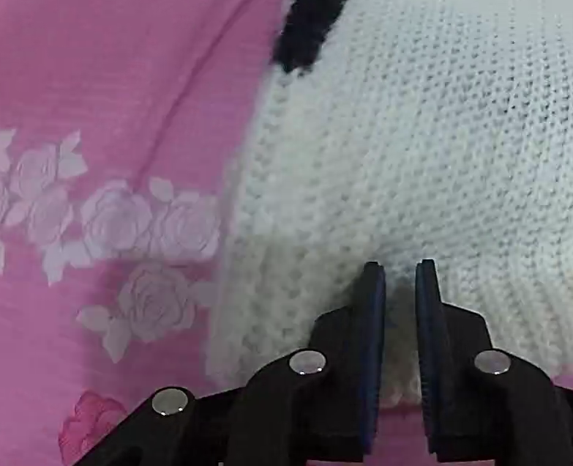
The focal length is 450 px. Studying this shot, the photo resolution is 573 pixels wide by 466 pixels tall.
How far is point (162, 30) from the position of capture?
0.191 meters

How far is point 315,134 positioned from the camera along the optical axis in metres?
0.128

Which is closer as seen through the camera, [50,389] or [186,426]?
[186,426]

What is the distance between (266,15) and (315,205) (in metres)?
0.115

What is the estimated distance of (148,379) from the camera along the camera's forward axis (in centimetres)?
13.4

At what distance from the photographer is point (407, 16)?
0.142 m

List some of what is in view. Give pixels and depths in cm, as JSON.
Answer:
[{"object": "sweater", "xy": [544, 138], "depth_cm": 12.6}, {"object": "bedspread", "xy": [31, 93], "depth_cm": 18.0}]

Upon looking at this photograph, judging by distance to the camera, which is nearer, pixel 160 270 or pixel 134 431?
pixel 134 431

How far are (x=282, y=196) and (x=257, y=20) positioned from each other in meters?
0.108

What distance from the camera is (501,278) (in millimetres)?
122

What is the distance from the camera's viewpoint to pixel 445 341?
8.8cm

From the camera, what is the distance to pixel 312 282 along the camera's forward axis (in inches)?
4.74

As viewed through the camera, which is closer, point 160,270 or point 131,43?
point 160,270

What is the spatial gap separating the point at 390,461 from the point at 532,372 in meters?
0.069

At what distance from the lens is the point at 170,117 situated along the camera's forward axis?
0.170 meters

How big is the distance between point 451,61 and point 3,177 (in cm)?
18.1

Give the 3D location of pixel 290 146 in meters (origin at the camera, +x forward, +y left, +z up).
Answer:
(0.127, -0.001, 0.024)

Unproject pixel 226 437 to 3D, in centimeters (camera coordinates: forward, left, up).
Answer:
(7.7, 1.2, -3.7)
